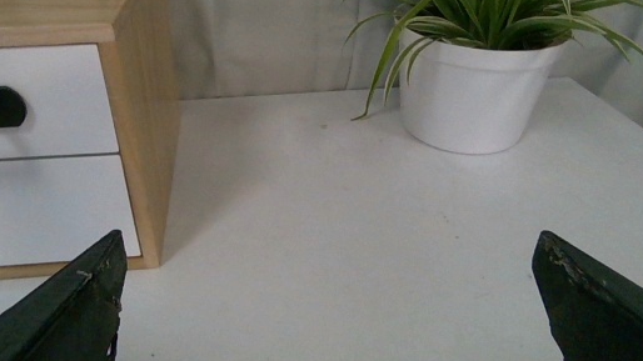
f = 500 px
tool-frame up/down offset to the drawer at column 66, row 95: down: 6.9 cm
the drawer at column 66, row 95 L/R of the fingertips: left
